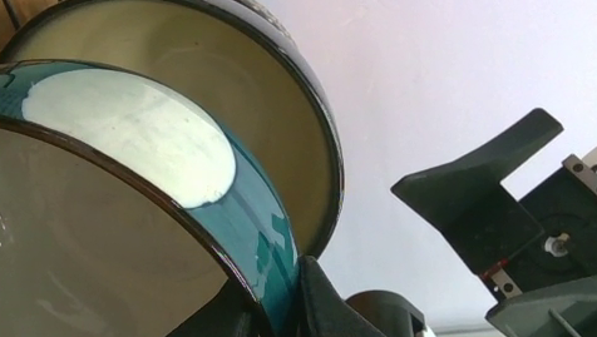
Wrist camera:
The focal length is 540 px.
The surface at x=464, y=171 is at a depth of 32.3 centimeters.
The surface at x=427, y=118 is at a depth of 71.3 centimeters.
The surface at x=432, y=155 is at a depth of 73.4 centimeters.
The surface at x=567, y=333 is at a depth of 27.4 centimeters.
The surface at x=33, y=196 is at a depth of 16.1 centimeters.
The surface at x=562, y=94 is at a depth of 68.2 centimeters.
